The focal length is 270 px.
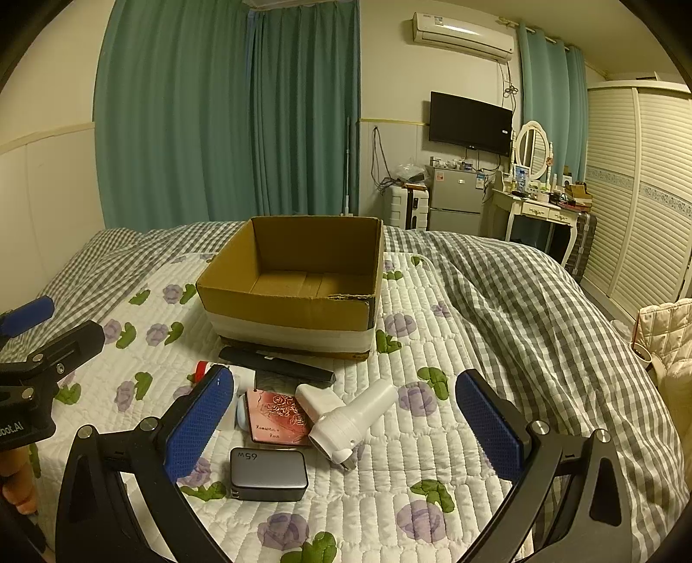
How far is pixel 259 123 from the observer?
1.86m

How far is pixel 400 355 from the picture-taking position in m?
0.32

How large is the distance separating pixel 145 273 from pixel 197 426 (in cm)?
48.9

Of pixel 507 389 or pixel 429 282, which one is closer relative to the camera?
pixel 507 389

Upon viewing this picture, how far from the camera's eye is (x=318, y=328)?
11.48 inches

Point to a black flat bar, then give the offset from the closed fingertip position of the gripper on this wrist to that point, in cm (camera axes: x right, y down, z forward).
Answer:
[276,364], offset (-8.4, 5.0, 17.2)

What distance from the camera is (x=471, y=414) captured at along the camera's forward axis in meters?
0.09

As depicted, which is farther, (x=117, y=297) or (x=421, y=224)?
(x=421, y=224)

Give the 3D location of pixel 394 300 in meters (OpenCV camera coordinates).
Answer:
(0.076, 0.015, 0.411)

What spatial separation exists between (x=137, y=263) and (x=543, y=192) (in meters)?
2.46

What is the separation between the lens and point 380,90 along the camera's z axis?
1.69 meters

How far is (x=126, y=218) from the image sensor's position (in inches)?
33.98

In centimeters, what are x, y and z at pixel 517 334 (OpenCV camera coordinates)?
(21.5, 5.5, 28.3)

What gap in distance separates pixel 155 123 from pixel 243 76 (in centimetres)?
114.3

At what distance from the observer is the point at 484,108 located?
5.114ft

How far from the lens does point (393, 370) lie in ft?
1.02

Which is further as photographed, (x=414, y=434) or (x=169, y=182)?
(x=169, y=182)

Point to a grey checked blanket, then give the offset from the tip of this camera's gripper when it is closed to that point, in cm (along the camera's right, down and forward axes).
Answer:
(518, 312), offset (23.7, -0.7, 18.3)

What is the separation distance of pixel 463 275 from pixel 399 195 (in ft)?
4.54

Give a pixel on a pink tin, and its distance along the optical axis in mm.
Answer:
[279,418], 246 mm
